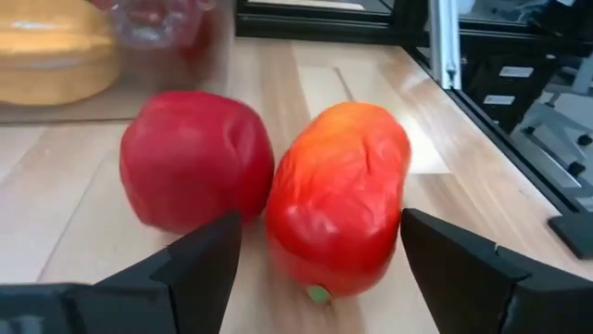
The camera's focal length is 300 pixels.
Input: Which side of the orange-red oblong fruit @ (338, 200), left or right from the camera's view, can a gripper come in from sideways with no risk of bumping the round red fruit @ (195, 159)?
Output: right
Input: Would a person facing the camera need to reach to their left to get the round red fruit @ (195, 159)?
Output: no
